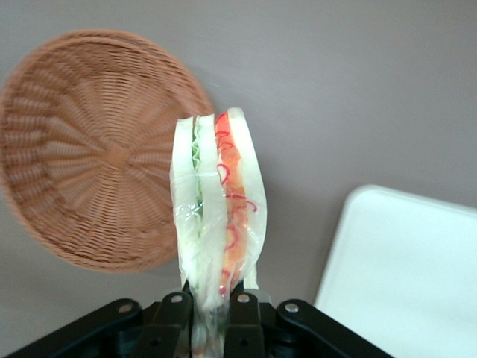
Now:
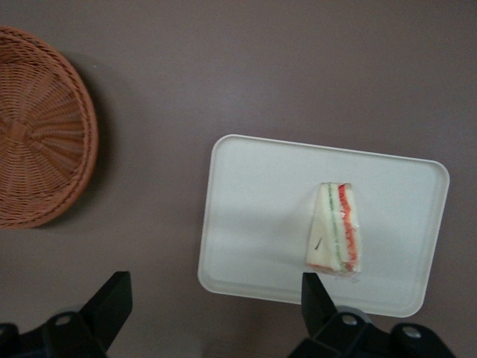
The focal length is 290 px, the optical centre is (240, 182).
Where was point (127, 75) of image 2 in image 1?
[253, 101]
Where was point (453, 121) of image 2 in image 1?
out of view
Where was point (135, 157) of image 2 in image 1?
hidden
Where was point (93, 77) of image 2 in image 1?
[212, 98]
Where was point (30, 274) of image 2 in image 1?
hidden
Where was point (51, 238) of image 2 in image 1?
[136, 278]
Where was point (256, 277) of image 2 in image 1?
hidden
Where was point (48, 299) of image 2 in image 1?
hidden
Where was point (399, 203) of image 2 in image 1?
out of view
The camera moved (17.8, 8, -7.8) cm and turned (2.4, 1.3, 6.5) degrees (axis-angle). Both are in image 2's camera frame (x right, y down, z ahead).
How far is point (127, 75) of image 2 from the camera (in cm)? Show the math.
Same point in image 1: (253, 101)
Lens distortion: small
Without the rotation = (253, 101) rotated by (-2.4, -1.3, -6.5) degrees = (238, 113)
Shift in x = 238 − 127 = 111 px
Pixels from centre = 238 − 240 = -2 px
Depth = (focal length × move right − pixels from centre × move ahead) ÷ shift = (290 × 17.8 − (-2) × (-7.8)) ÷ 111 = (5162 − 15.6) ÷ 111 = 5146.4 ÷ 111 = 46.4 cm
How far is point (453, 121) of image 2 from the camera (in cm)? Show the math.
Same point in image 1: out of view, so can't triangulate
Estimated depth ≈ 45.1 cm
